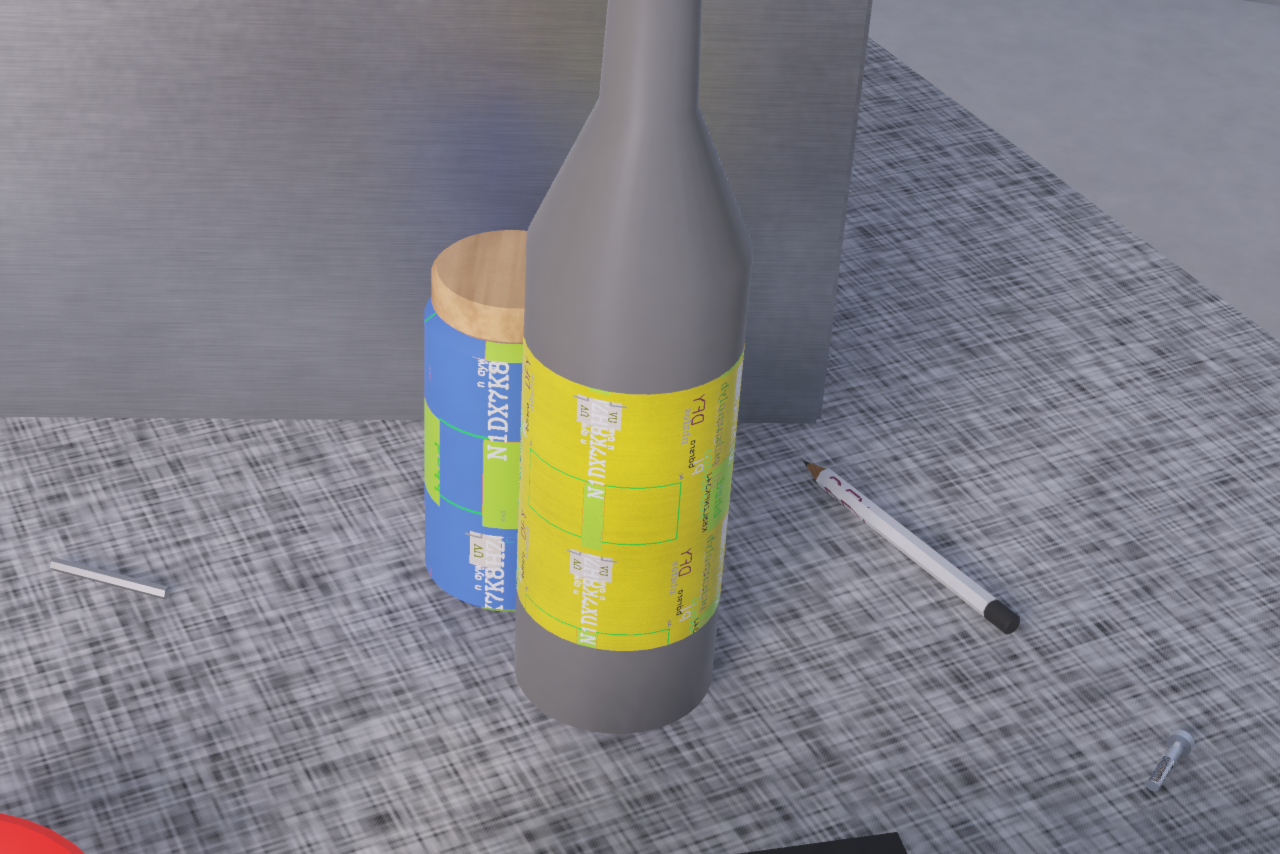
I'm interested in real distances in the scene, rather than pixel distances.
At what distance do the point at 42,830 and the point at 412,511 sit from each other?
0.260 meters

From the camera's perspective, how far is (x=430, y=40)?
844 mm

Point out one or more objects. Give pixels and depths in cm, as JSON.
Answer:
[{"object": "pencil", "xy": [916, 549], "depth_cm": 87.5}]

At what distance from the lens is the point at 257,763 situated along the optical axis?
76.2 centimetres

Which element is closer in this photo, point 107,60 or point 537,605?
point 537,605

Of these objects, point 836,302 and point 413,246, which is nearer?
point 413,246

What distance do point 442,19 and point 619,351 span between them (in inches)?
8.38

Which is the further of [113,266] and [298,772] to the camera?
[113,266]

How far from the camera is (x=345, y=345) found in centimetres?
92.1

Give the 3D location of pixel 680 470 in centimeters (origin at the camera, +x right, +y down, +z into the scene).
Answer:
(1.4, 1.5, 72.3)

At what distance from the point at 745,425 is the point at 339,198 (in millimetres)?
210

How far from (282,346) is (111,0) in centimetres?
16.8

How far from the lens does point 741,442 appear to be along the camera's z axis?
0.946 m

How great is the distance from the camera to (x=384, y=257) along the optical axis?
898 millimetres

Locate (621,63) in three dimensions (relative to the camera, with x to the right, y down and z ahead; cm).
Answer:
(-0.6, -11.3, 66.2)

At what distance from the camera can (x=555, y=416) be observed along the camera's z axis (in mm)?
717

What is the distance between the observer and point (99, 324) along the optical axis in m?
0.907

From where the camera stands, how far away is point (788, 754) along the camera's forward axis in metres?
0.781
